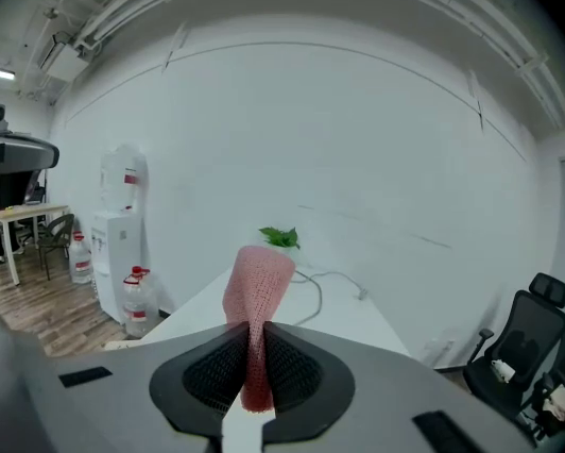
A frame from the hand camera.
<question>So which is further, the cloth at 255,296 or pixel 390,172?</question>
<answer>pixel 390,172</answer>
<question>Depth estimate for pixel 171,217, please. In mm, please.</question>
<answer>roughly 929 millimeters</answer>
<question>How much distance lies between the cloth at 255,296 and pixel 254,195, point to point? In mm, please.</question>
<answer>roughly 808 millimeters</answer>
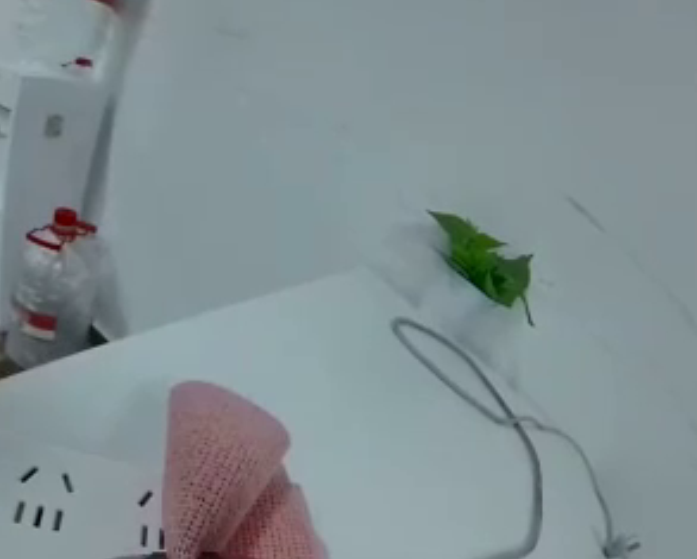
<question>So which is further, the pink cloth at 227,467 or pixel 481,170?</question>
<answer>pixel 481,170</answer>
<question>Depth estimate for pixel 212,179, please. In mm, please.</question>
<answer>roughly 844 millimeters</answer>
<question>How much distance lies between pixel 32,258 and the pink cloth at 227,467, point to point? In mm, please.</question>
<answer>roughly 1012 millimeters</answer>
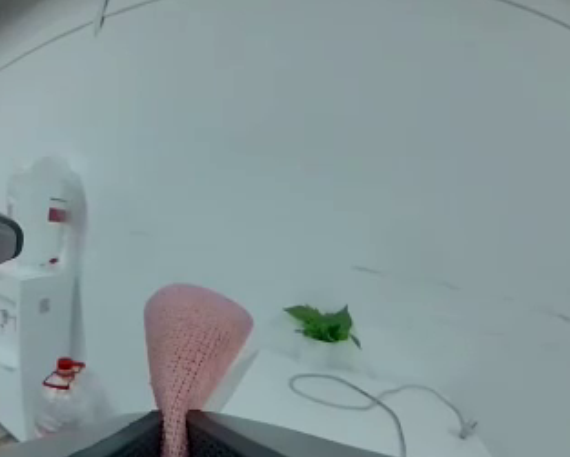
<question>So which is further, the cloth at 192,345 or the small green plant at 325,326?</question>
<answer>the small green plant</answer>
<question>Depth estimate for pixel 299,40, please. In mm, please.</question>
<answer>roughly 982 millimeters</answer>
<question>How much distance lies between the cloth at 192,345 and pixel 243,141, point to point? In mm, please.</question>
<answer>roughly 921 millimeters</answer>
